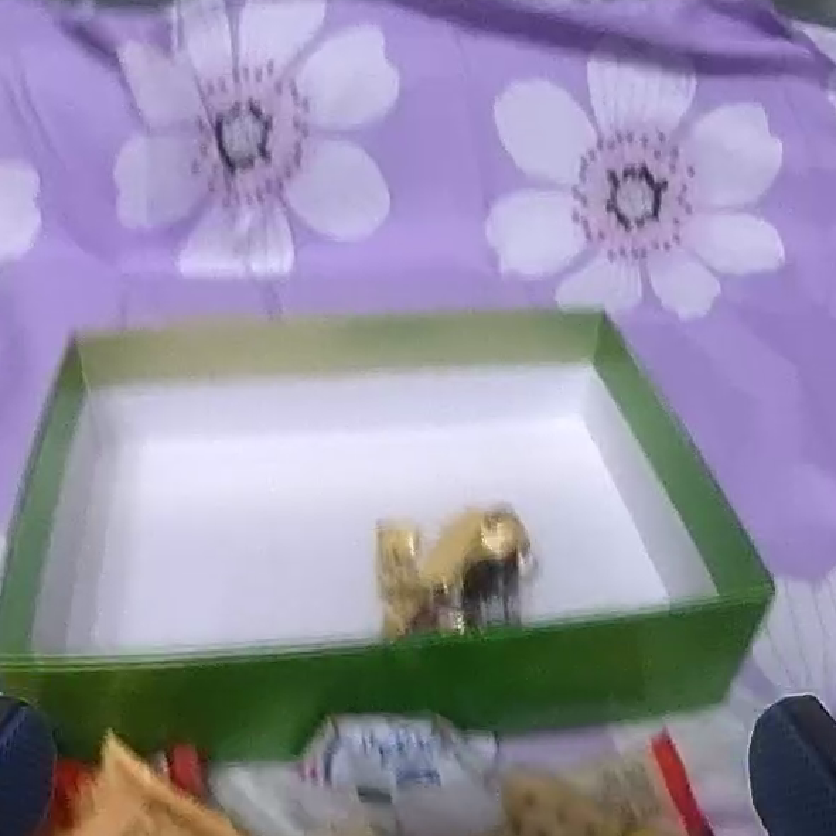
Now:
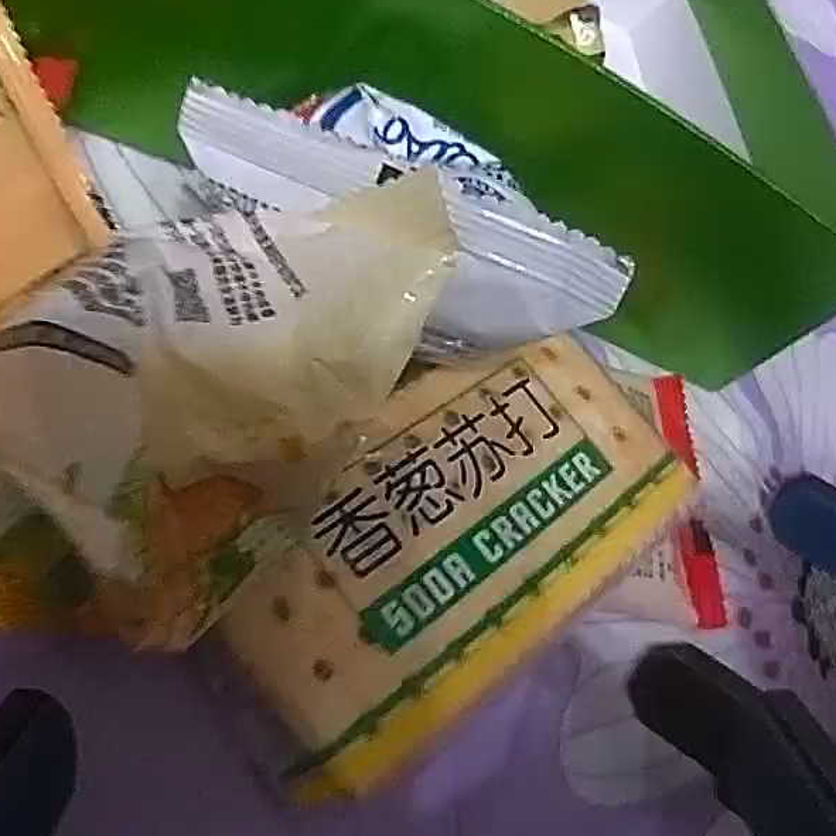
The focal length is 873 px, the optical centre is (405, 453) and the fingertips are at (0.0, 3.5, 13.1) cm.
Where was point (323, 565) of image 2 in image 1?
out of view
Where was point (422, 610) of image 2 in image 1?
out of view
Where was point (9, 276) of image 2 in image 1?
out of view
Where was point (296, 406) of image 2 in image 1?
out of view
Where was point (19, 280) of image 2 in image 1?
out of view
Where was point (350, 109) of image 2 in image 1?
[337, 750]
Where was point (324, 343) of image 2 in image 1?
out of view
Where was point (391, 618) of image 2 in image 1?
out of view
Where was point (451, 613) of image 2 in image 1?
out of view
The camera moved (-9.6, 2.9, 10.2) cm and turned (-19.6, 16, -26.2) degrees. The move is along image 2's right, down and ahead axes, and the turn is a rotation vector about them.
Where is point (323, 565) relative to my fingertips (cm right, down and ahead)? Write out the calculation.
In image 1: out of view, so can't triangulate
Estimated depth ≈ 13.9 cm
Right of the camera = (x - centre x) · depth / focal length = (323 - 405) · 13.9 / 873 = -1.3 cm
Down from the camera = (y - centre y) · depth / focal length = (565 - 453) · 13.9 / 873 = 1.8 cm
Offset = (right, down, depth) - fingertips = (-1.3, 1.8, 13.9) - (0.0, 3.5, 13.1) = (-1.3, -1.7, 0.8) cm
Between the fingers? maybe
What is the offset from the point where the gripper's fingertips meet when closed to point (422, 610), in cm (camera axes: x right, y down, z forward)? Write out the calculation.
In image 1: out of view, so can't triangulate
Estimated depth ≈ 14.2 cm
Right of the camera = (x - centre x) · depth / focal length = (422 - 405) · 14.2 / 873 = 0.3 cm
Down from the camera = (y - centre y) · depth / focal length = (610 - 453) · 14.2 / 873 = 2.6 cm
Offset = (right, down, depth) - fingertips = (0.3, 2.6, 14.2) - (0.0, 3.5, 13.1) = (0.3, -0.9, 1.1) cm
Between the fingers? maybe
